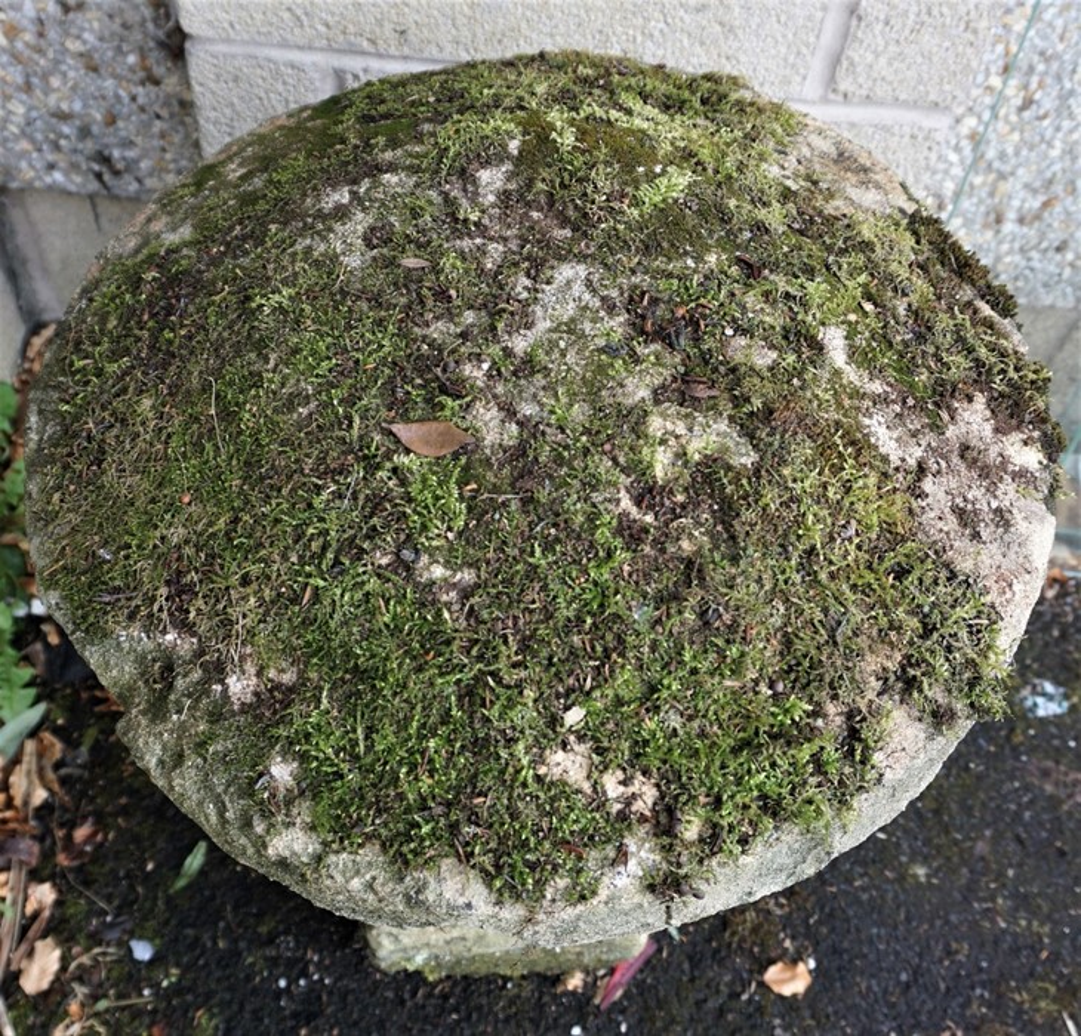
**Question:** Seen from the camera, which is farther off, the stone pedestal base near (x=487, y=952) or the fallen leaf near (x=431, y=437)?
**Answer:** the stone pedestal base

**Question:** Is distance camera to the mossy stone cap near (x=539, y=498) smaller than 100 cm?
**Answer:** yes

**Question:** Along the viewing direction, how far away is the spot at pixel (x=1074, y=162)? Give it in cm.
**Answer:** 105.1 cm

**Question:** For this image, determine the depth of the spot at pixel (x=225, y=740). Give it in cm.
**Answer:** 61.2 cm

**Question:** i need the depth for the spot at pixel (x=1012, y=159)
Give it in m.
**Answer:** 1.050 m

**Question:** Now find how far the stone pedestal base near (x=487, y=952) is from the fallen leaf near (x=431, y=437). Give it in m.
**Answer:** 0.329 m

